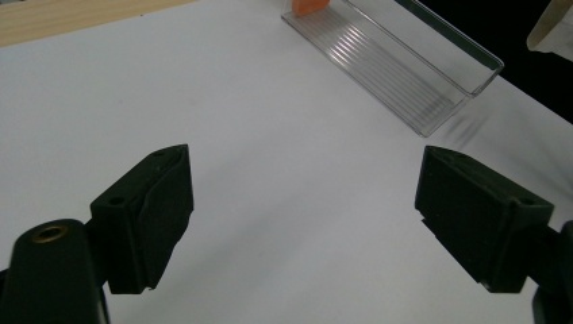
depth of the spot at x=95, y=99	0.267 metres
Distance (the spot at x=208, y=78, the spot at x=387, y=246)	0.243 metres
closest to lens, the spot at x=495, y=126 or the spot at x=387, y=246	The spot at x=387, y=246
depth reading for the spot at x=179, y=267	0.209 metres
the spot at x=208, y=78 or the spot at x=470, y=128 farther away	The spot at x=470, y=128
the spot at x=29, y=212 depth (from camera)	0.205 metres
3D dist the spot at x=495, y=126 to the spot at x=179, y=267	0.414 metres
